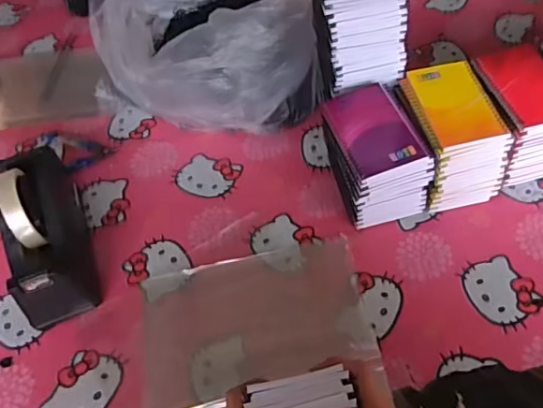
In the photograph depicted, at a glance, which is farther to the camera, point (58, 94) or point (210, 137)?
point (58, 94)

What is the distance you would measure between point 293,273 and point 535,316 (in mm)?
279

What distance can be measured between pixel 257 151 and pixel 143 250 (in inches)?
8.18

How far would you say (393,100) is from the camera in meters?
0.641

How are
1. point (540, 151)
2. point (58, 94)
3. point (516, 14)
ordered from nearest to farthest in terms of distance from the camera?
point (540, 151)
point (516, 14)
point (58, 94)

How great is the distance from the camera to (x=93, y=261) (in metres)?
0.700

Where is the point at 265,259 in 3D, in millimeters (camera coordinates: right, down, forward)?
(-6, 68, 669)

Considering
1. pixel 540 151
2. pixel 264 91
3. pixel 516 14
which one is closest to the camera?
pixel 540 151

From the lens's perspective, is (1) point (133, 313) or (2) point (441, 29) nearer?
(1) point (133, 313)

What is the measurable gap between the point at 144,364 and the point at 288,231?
0.740ft

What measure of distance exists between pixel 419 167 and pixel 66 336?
0.449 m

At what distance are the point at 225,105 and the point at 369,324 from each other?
0.350m

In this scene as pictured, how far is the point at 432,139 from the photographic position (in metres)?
0.594

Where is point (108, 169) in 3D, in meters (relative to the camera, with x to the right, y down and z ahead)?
(-0.234, -0.051, 0.796)

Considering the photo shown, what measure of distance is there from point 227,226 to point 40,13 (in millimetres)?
701

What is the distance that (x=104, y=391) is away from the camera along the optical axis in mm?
607

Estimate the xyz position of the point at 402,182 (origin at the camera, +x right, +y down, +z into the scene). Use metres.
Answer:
(0.150, -0.026, 0.603)

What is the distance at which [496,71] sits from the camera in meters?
0.650

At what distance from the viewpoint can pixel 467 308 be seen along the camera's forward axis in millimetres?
594

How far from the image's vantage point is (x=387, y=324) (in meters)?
0.598

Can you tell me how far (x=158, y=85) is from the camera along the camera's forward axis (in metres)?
0.730

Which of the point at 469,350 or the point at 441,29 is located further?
the point at 441,29

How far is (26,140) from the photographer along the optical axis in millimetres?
861
